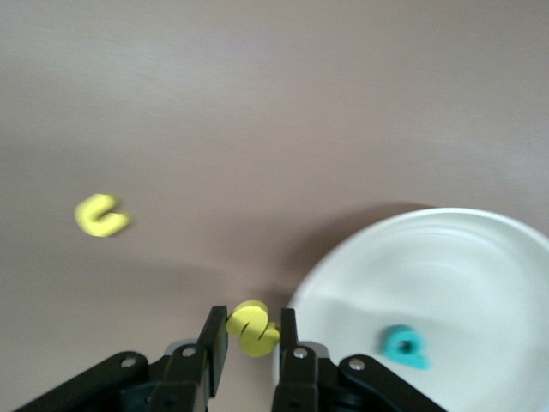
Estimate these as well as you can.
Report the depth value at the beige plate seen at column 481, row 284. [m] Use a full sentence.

Along the camera's viewing axis, the beige plate seen at column 481, row 284 is 0.219 m out.

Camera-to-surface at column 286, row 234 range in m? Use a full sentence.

The surface at column 286, row 234 lies at roughly 0.218 m from the camera.

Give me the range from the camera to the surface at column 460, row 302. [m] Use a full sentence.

From the lens, the surface at column 460, row 302 is about 0.221 m away.

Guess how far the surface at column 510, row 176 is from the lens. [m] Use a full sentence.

From the viewpoint of this photo, the surface at column 510, row 176 is 0.214 m away.

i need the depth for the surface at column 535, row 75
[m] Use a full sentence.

From where the picture was taken, the surface at column 535, row 75 is about 0.205 m away.

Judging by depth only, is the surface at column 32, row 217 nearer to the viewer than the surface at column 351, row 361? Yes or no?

No.

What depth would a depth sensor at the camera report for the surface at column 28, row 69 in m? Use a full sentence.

The surface at column 28, row 69 has a depth from the camera of 0.202 m.

